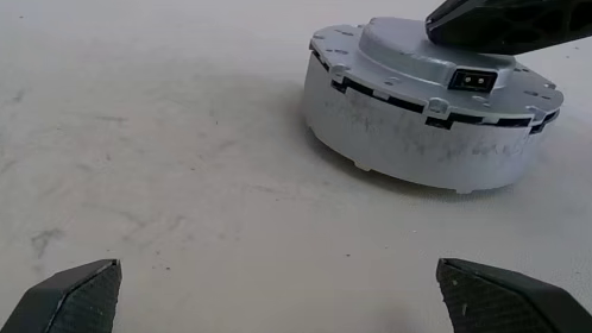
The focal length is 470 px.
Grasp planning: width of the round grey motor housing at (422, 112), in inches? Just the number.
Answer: 2.1
